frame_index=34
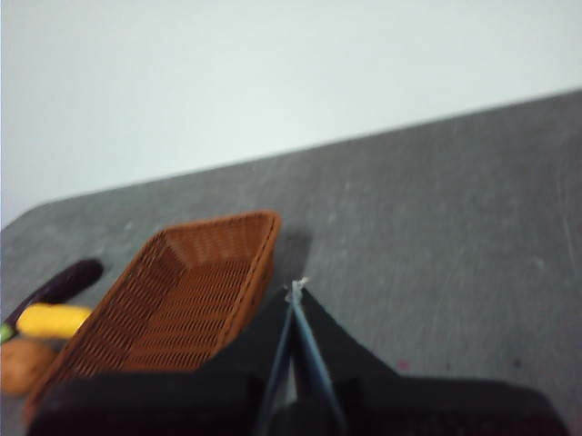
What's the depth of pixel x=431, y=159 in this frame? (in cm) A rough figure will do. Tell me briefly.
Around 62 centimeters.

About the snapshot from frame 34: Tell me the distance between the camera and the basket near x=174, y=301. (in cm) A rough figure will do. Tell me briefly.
Maybe 51 centimeters.

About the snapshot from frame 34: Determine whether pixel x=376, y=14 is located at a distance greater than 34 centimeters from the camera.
yes

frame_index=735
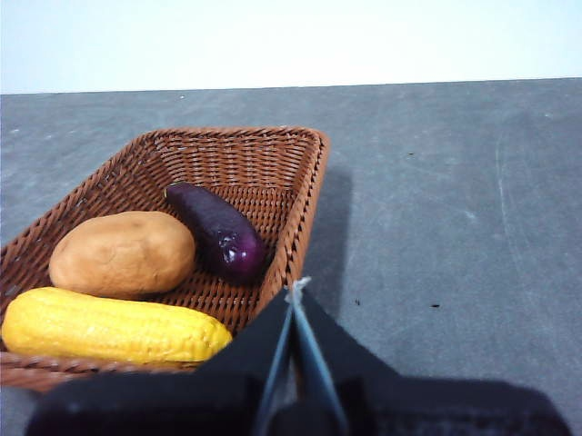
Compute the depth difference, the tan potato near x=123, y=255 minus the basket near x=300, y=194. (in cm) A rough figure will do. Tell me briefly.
About -5 centimeters.

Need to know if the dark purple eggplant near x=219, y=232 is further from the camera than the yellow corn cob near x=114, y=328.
yes

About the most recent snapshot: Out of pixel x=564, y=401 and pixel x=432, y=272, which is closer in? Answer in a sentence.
It's pixel x=564, y=401.

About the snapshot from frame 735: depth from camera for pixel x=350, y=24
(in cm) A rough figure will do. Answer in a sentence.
Its depth is about 66 centimeters.

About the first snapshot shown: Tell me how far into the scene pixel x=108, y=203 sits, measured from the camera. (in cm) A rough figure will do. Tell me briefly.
Around 88 centimeters.

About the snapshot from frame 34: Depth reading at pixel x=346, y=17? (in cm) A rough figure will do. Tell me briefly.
Estimated at 67 centimeters.

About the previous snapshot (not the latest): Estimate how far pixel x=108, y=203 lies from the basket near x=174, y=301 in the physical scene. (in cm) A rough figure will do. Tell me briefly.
Roughly 46 centimeters in a straight line.

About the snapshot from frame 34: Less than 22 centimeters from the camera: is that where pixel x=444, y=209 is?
no

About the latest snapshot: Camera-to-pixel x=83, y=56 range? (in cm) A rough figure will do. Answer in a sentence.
The camera is 75 centimeters from pixel x=83, y=56.

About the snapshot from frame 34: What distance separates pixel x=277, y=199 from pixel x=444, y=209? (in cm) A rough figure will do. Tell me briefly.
approx 27 centimeters

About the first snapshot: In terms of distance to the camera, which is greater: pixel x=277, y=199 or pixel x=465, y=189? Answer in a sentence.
Pixel x=277, y=199 is the more distant one.

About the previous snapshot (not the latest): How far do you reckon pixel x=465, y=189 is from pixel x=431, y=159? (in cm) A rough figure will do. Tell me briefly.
10 centimeters

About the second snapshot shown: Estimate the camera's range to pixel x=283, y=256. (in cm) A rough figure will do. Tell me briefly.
Approximately 24 centimeters.

